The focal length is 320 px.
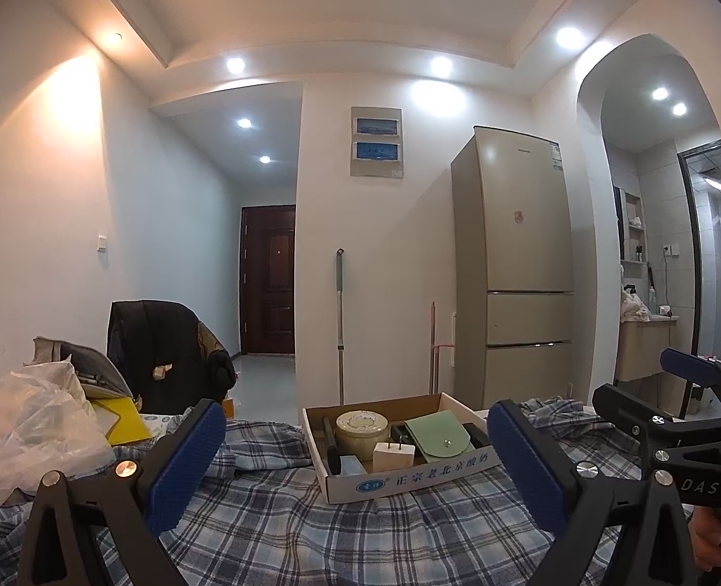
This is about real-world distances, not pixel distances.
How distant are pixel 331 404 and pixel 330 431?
1515 mm

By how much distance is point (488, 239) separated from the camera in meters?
1.352

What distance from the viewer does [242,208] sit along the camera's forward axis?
442.0cm

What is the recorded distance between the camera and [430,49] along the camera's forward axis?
60.48 inches

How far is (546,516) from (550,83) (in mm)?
2540

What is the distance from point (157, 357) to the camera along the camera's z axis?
48.87 inches

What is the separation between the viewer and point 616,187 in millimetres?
1923

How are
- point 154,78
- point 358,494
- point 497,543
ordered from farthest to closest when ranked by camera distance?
point 154,78 > point 358,494 > point 497,543

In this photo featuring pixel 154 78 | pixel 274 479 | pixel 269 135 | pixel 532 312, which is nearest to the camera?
pixel 274 479

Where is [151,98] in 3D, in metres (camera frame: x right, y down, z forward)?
(-1.636, -1.577, 1.742)

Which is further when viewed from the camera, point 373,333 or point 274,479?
point 373,333

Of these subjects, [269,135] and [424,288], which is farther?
[269,135]

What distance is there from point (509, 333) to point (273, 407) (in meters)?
1.943

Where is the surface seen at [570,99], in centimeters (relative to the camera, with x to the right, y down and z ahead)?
(135.9, -127.7, 142.5)

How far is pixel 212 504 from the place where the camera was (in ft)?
0.838

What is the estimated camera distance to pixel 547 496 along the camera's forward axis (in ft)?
0.208

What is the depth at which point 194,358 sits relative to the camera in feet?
4.319

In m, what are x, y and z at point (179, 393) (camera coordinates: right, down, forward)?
(-0.828, 0.452, 1.228)

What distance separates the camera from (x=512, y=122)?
1882 millimetres

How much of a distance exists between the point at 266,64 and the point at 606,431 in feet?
8.003

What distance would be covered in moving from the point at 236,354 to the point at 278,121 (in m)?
3.114

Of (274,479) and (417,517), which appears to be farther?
(274,479)

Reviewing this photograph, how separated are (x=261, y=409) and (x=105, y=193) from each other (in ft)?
6.633
